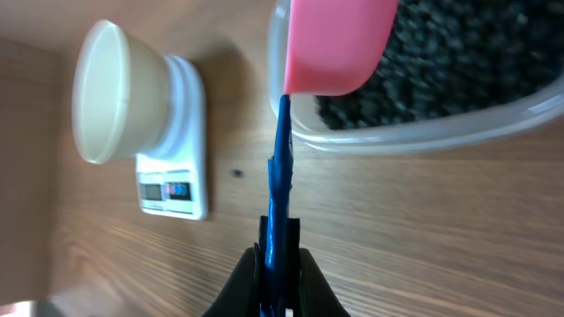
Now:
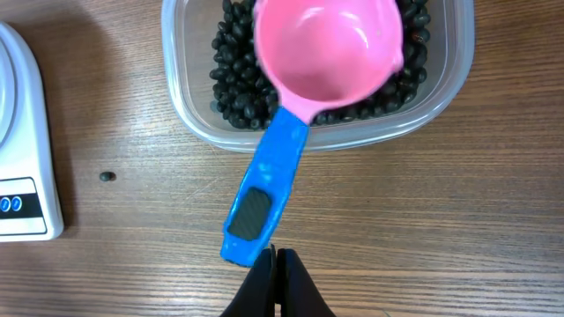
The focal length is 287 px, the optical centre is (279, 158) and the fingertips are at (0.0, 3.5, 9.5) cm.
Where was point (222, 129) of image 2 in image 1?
[315, 131]
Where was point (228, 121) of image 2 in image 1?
[324, 124]
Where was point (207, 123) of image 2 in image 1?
[303, 126]
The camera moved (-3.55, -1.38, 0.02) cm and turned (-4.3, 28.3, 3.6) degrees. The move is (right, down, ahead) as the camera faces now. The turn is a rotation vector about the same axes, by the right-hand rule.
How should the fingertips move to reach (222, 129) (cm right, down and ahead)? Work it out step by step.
Same point in image 1: (315, 131)
Lens distortion: small
Without the rotation = (315, 131) rotated by (4.3, -28.3, -3.6) degrees = (165, 108)
Parallax in x = 165 - 222 = -57 px
Pixels from centre = 165 - 279 = -114 px
Depth = (focal length × move right - pixels from centre × move ahead) / parallax = (287 × (-3.55) - (-114) × 0.02) / (-57) = (-1018.85 - (-2.28)) / (-57) = -1016.57 / (-57) = 17.8 cm
Right of the camera = (x - centre x) × depth / focal length = (222 - 279) × 17.8 / 287 = -3.5 cm
Down from the camera = (y - centre y) × depth / focal length = (129 - 158) × 17.8 / 287 = -1.8 cm
From the fingertips = (right, down, depth) - fingertips = (-3.5, -1.8, 17.8) - (0.0, 3.5, 9.5) = (-3.5, -5.3, 8.3) cm
Between the fingers? no
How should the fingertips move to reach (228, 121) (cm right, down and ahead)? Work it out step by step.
Same point in image 1: (324, 124)
Lens distortion: small
Without the rotation = (324, 124) rotated by (4.3, -28.3, -3.6) degrees = (174, 101)
Parallax in x = 174 - 228 = -54 px
Pixels from centre = 174 - 279 = -105 px
Depth = (focal length × move right - pixels from centre × move ahead) / parallax = (287 × (-3.55) - (-105) × 0.02) / (-54) = (-1018.85 - (-2.1)) / (-54) = -1016.75 / (-54) = 18.8 cm
Right of the camera = (x - centre x) × depth / focal length = (228 - 279) × 18.8 / 287 = -3.3 cm
Down from the camera = (y - centre y) × depth / focal length = (121 - 158) × 18.8 / 287 = -2.4 cm
From the fingertips = (right, down, depth) - fingertips = (-3.3, -2.4, 18.8) - (0.0, 3.5, 9.5) = (-3.3, -5.9, 9.3) cm
Between the fingers? no
